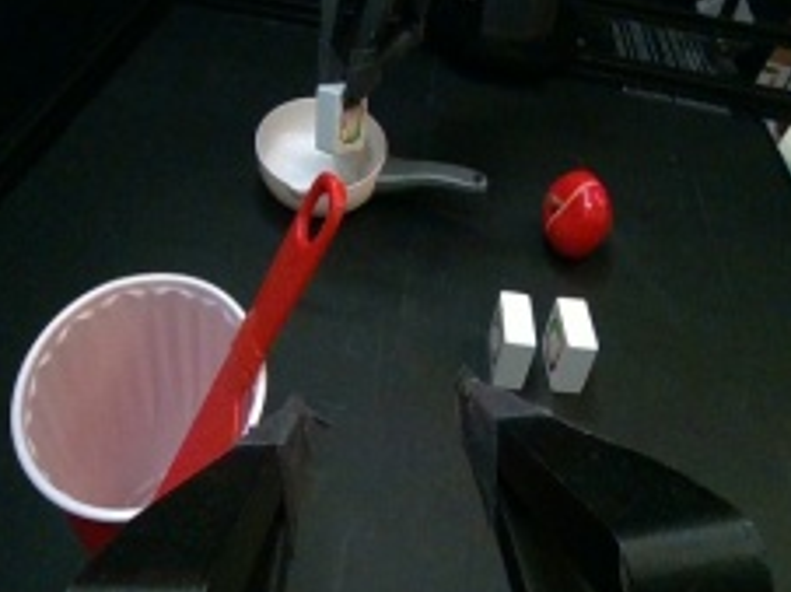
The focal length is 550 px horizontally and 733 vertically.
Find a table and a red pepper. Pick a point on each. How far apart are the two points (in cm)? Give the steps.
Table: pixel (715, 331), depth: about 45.0 cm
Red pepper: pixel (575, 211), depth: about 45.6 cm
Gap in the image plane: about 13.6 cm
Depth gap = 45.6 - 45.0 = 0.6 cm
Straight-line distance = sqrt(gap in the image plane^2 + depth gap^2) = sqrt(13.6^2 + 0.6^2) = 13.6 cm
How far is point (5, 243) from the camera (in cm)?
44.1
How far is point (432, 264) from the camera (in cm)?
47.1
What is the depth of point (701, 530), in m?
0.07
